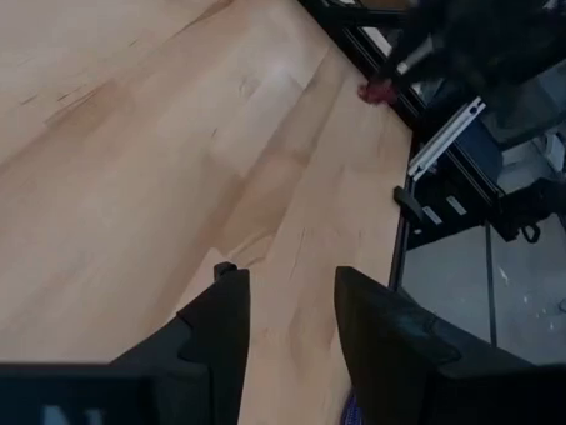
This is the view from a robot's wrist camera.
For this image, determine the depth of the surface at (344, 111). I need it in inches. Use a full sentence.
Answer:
From where the picture was taken, the surface at (344, 111) is about 22.0in away.
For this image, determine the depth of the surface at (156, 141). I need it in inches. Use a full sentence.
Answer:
From where the picture was taken, the surface at (156, 141) is about 12.7in away.
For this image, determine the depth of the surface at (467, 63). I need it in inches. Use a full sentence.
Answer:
From where the picture was taken, the surface at (467, 63) is about 14.0in away.
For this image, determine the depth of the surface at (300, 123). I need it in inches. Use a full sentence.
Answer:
From where the picture was taken, the surface at (300, 123) is about 18.7in away.
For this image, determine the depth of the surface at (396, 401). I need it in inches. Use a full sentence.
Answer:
From where the picture was taken, the surface at (396, 401) is about 2.8in away.
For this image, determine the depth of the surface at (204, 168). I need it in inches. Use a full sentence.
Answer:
From where the picture was taken, the surface at (204, 168) is about 13.7in away.
